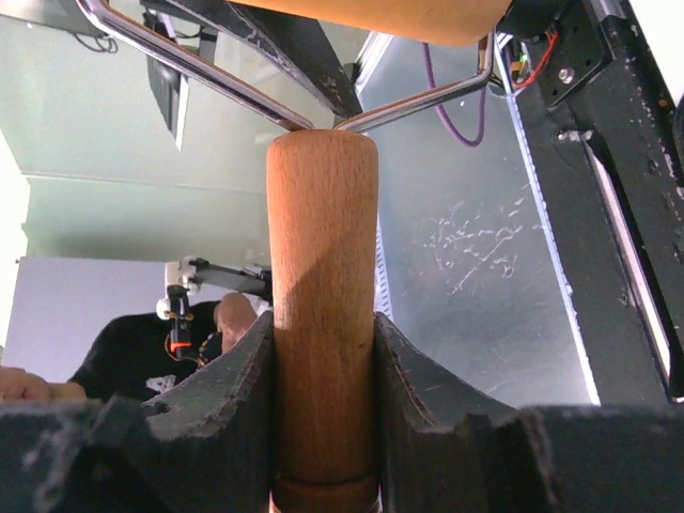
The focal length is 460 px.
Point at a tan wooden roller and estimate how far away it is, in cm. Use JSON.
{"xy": [322, 160], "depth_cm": 10.8}
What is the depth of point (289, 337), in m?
0.11
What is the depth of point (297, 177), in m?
0.11
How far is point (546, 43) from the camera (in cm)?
45.4
